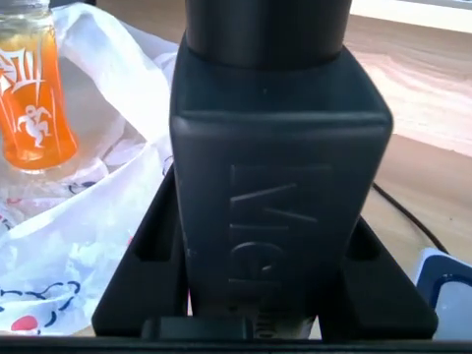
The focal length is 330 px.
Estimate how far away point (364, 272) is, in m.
0.077
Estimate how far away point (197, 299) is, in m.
0.080
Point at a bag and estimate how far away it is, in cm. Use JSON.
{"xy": [20, 241], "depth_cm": 20.9}
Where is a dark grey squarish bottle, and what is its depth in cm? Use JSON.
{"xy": [281, 119], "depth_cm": 4.8}
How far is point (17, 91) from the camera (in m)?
0.269
